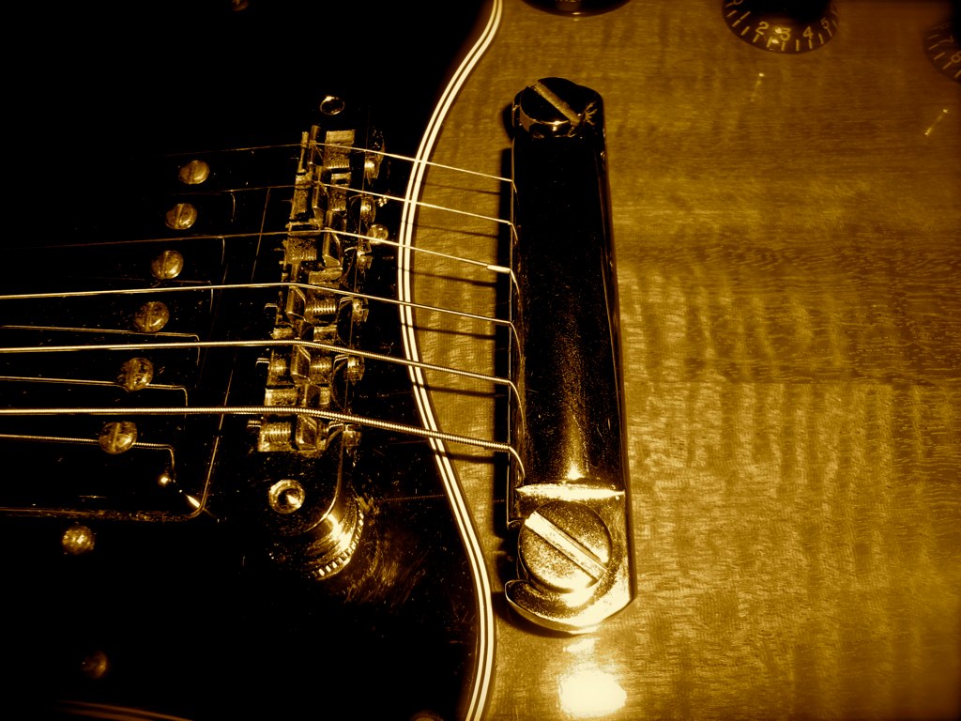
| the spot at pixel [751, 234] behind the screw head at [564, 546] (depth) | 4.4 cm |
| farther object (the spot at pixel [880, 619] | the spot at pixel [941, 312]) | the spot at pixel [941, 312] |
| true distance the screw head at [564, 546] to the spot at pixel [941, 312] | 10.2 cm |
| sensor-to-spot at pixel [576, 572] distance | 10.6 cm |
